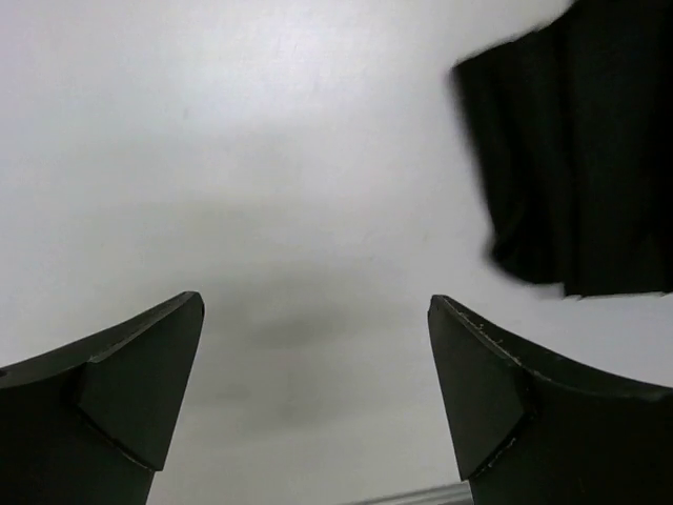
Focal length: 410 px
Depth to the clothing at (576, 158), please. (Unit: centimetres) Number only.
26.2

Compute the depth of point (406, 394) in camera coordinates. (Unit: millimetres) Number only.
307

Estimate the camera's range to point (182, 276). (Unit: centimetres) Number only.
26.3

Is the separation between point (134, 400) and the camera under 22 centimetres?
yes

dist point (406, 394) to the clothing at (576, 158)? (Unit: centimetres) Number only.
19.9

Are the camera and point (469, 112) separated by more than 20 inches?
no

